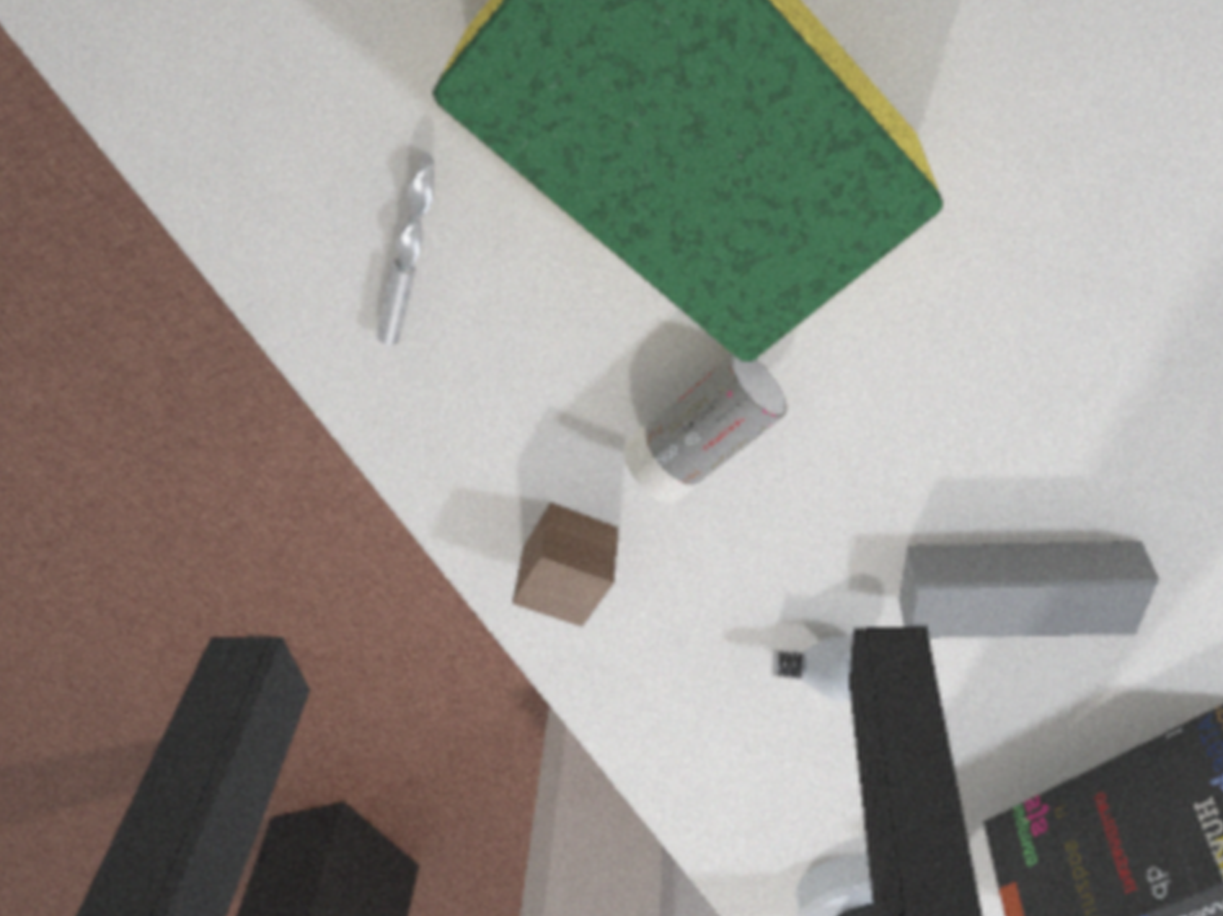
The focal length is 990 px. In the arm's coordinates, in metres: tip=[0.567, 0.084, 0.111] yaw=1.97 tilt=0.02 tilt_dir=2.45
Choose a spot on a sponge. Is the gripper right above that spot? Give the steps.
Sponge: pixel (689, 107)
Going straight down, the gripper lands at: (634, 161)
Offset right in the picture ≈ 0.013 m
Offset up in the picture ≈ 0.013 m
Picture right, in the arm's axes = (cos(yaw), sin(yaw)) = (cos(1.97), sin(1.97)) = (-0.389, 0.921)
Picture up, in the arm's axes = (-sin(yaw), cos(yaw)) = (-0.921, -0.389)
Move = offset right × picture right + offset up × picture up = 0.013 × (-0.389, 0.921) + 0.013 × (-0.921, -0.389) = (-0.017, 0.007) m
Goal = tip + move = (0.567, 0.084) + (-0.017, 0.007) = (0.550, 0.091) m
Length of the move = √((-0.017)² + 0.007²) = 0.018 m
Lined up (within 0.02 m)? 0.018 < 0.02, so yes
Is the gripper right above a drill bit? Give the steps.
Drill bit: pixel (407, 254)
Going straight down, the gripper lands at: (634, 161)
Offset right in the picture ≈ -0.071 m
Offset up in the picture ≈ -0.042 m
Picture right, in the arm's axes = (cos(yaw), sin(yaw)) = (cos(1.97), sin(1.97)) = (-0.389, 0.921)
Picture up, in the arm's axes = (-sin(yaw), cos(yaw)) = (-0.921, -0.389)
Move = offset right × picture right + offset up × picture up = -0.071 × (-0.389, 0.921) + (-0.042) × (-0.921, -0.389) = (0.066, -0.049) m
Goal = tip + move = (0.567, 0.084) + (0.066, -0.049) = (0.633, 0.035) m
Length of the move = √(0.066² + (-0.049)²) = 0.082 m
Lined up (within 0.02 m)? 0.082 ≥ 0.02, so no
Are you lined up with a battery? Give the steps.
Battery: pixel (704, 428)
Going straight down, the gripper lands at: (634, 161)
Offset right in the picture ≈ 0.013 m
Offset up in the picture ≈ -0.093 m
Picture right, in the arm's axes = (cos(yaw), sin(yaw)) = (cos(1.97), sin(1.97)) = (-0.389, 0.921)
Picture up, in the arm's axes = (-sin(yaw), cos(yaw)) = (-0.921, -0.389)
Move = offset right × picture right + offset up × picture up = 0.013 × (-0.389, 0.921) + (-0.093) × (-0.921, -0.389) = (0.081, 0.048) m
Goal = tip + move = (0.567, 0.084) + (0.081, 0.048) = (0.648, 0.132) m
Length of the move = √(0.081² + 0.048²) = 0.094 m
Lined up (within 0.02 m)? 0.094 ≥ 0.02, so no
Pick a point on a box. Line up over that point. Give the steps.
Box: pixel (1195, 870)
Going straight down, the gripper lands at: (634, 161)
Offset right in the picture ≈ 0.214 m
Offset up in the picture ≈ -0.310 m
Picture right, in the arm's axes = (cos(yaw), sin(yaw)) = (cos(1.97), sin(1.97)) = (-0.389, 0.921)
Picture up, in the arm's axes = (-sin(yaw), cos(yaw)) = (-0.921, -0.389)
Move = offset right × picture right + offset up × picture up = 0.214 × (-0.389, 0.921) + (-0.310) × (-0.921, -0.389) = (0.202, 0.318) m
Goal = tip + move = (0.567, 0.084) + (0.202, 0.318) = (0.769, 0.402) m
Length of the move = √(0.202² + 0.318²) = 0.377 m
Lined up before moving (within 0.02 m)? 0.377 ≥ 0.02, so no
